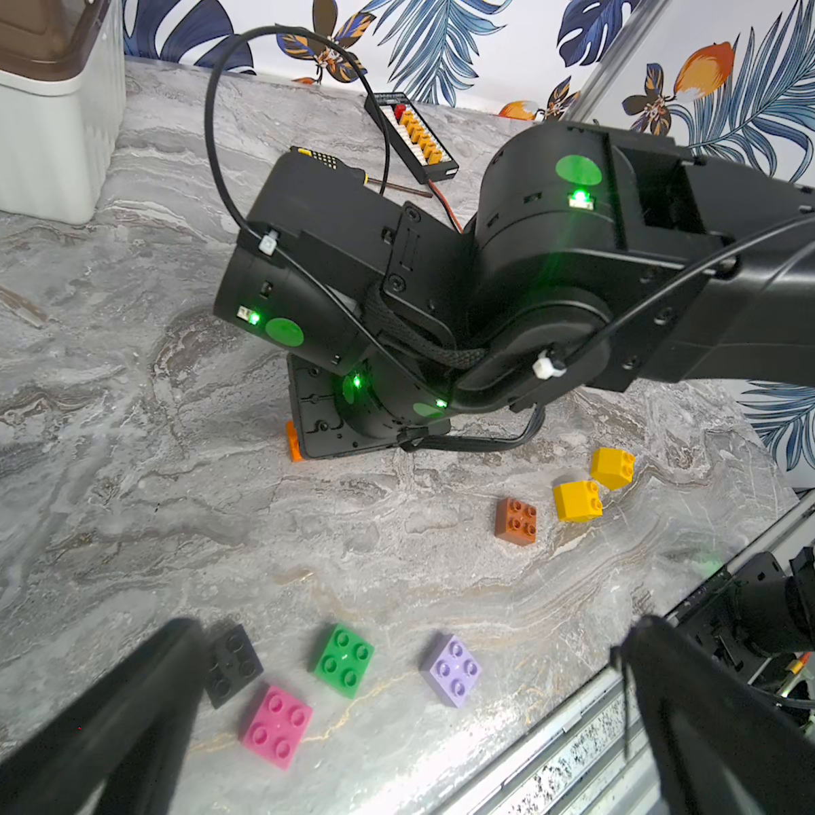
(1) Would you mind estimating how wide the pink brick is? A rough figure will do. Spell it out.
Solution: three centimetres
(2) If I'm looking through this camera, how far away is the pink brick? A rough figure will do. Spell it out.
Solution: twenty-eight centimetres
